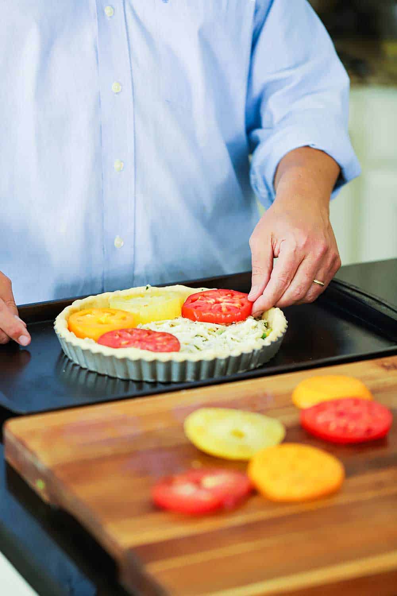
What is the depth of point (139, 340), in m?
1.47
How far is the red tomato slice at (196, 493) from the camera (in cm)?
118.8
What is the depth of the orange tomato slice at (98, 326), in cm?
152.3
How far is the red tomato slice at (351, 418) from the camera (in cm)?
126.3
